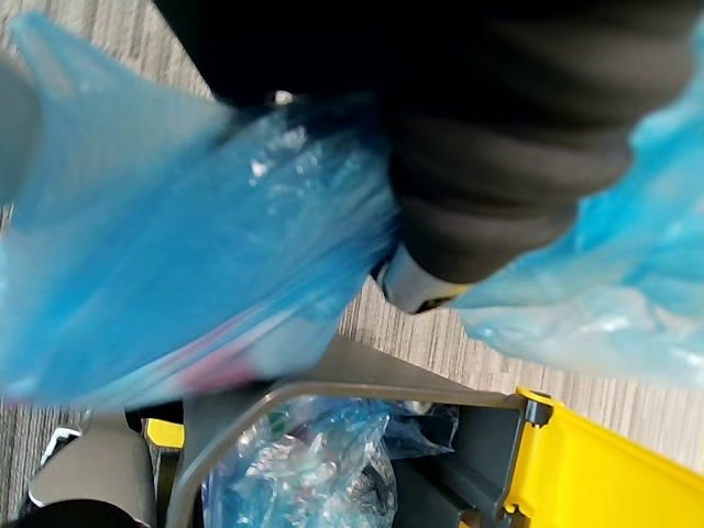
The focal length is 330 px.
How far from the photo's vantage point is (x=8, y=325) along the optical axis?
4.31 inches

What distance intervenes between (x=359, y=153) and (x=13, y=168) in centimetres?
7.4

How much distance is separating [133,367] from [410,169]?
136mm

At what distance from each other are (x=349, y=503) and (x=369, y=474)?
35 mm

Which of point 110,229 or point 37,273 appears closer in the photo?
point 37,273

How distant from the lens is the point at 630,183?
0.237 feet

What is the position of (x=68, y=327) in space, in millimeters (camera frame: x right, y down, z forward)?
(-102, 19, 115)

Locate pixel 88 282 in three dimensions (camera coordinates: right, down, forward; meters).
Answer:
(-0.112, 0.004, 0.135)

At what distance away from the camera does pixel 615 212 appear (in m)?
0.078

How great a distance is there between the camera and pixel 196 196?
0.431ft

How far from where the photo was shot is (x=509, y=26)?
0.041 metres

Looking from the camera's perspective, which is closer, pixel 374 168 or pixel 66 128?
pixel 374 168

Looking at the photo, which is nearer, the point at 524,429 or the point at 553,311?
the point at 553,311

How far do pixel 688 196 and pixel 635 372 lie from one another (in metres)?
0.056

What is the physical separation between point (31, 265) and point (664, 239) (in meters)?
0.157

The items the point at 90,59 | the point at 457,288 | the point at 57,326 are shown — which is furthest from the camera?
the point at 57,326

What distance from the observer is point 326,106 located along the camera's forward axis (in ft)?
0.252

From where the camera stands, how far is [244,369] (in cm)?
16.4

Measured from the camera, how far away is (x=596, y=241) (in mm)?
83

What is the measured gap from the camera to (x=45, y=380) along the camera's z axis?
4.84 inches

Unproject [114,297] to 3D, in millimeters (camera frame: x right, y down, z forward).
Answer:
(-85, 9, 114)

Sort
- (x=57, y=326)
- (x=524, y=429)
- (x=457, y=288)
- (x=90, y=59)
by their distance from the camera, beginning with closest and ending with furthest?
(x=90, y=59) < (x=457, y=288) < (x=57, y=326) < (x=524, y=429)

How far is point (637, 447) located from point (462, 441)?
154 mm
